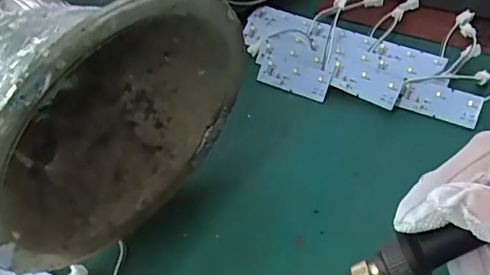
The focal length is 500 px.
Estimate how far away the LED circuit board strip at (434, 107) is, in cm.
38.3
